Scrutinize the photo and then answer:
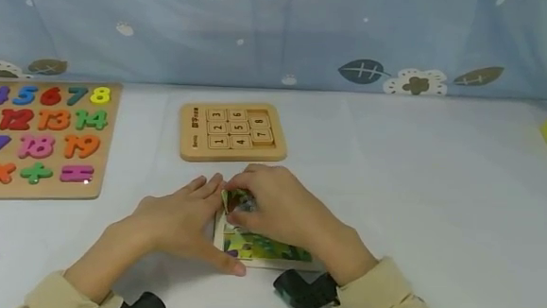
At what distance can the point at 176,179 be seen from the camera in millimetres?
508

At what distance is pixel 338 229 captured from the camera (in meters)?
0.40

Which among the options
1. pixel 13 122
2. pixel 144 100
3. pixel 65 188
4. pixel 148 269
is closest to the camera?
pixel 148 269

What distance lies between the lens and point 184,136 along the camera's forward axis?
21.91 inches

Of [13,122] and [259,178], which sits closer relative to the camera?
[259,178]

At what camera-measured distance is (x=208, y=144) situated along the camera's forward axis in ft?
1.81

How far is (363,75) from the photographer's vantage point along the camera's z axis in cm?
67.2

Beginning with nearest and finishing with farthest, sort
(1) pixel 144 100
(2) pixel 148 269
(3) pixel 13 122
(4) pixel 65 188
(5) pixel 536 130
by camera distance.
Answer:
(2) pixel 148 269 → (4) pixel 65 188 → (3) pixel 13 122 → (1) pixel 144 100 → (5) pixel 536 130

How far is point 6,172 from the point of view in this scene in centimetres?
47.4

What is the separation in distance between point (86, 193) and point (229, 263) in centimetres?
18.8

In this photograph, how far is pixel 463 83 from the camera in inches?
27.02

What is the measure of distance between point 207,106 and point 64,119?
19.6cm

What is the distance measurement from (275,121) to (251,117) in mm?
32

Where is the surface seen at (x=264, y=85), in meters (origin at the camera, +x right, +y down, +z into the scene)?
(-0.014, -0.114, 0.662)

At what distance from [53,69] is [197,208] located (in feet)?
1.19

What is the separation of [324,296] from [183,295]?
128 millimetres

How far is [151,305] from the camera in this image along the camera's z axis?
37.7cm

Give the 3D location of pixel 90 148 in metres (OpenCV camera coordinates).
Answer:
(-0.228, -0.007, 0.521)

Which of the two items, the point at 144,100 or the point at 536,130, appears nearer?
the point at 144,100

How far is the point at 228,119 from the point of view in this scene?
0.59 m

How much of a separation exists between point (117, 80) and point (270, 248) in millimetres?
363

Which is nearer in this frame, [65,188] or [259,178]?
[259,178]

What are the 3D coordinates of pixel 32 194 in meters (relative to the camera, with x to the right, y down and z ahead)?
(-0.271, 0.052, 0.465)
